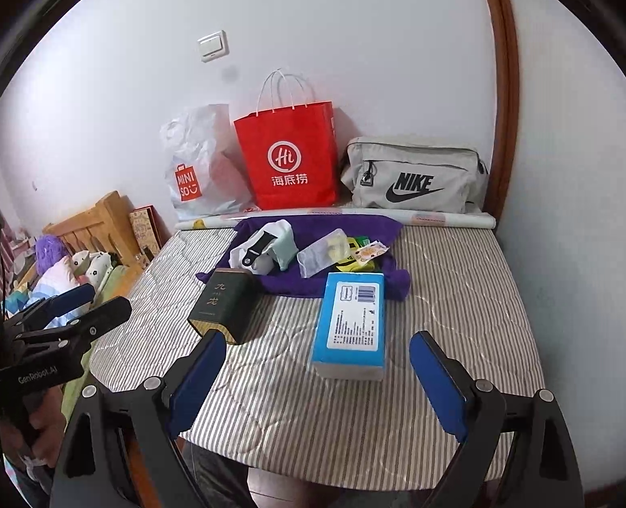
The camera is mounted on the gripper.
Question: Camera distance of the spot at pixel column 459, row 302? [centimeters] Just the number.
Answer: 37.7

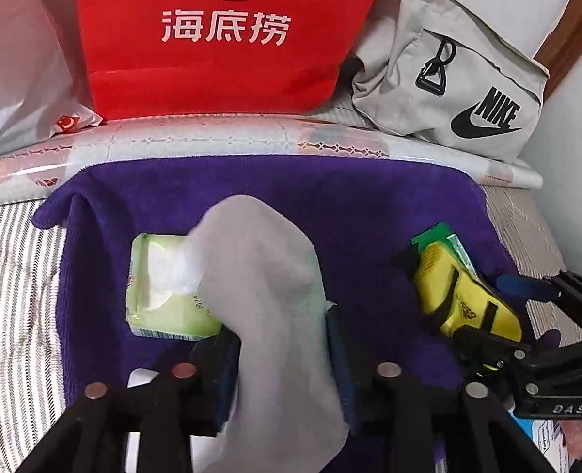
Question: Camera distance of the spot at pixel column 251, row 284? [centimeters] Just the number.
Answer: 10.2

